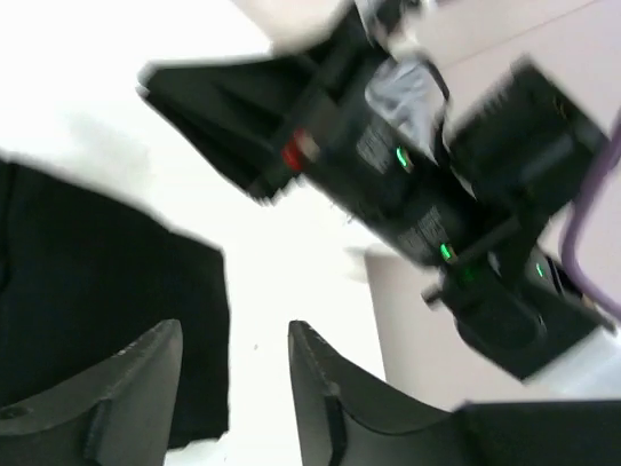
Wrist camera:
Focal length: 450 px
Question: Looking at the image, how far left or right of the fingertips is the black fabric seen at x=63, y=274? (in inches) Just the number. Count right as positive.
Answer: -4.4

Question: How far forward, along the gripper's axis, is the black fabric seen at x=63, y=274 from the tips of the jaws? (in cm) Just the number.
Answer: 10.3

